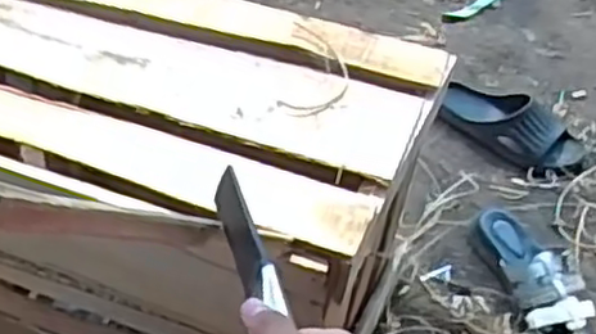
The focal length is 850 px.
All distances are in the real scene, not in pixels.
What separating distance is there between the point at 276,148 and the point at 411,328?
43.8cm

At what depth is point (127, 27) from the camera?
912 mm

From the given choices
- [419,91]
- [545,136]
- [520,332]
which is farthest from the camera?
[545,136]

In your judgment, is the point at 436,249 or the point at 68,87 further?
the point at 436,249

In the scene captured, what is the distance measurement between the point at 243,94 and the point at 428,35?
0.807m

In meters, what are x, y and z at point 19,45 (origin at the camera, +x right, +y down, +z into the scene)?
(-0.297, -0.130, 0.888)

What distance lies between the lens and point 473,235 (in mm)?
1243

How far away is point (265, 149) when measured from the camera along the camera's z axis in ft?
2.648

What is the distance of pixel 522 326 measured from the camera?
113.0 centimetres

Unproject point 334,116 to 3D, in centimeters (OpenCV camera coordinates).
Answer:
(3.6, -5.0, 83.4)

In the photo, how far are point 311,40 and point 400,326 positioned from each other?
44.0 cm

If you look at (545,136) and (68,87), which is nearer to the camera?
(68,87)

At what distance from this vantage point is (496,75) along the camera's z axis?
1.498 m

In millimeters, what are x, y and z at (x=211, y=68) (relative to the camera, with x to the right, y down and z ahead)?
(-90, -102, 871)

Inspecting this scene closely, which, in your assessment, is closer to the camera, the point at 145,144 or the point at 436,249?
the point at 145,144

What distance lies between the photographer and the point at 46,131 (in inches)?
32.21

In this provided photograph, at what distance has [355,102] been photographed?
84.5cm

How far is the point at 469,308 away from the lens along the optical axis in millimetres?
1166

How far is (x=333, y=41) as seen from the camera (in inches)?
34.91

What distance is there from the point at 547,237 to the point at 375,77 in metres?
0.502

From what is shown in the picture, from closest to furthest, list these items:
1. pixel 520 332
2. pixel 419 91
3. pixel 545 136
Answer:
pixel 419 91
pixel 520 332
pixel 545 136

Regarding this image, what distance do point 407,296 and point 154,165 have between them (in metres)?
0.513

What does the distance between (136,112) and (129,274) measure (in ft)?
0.583
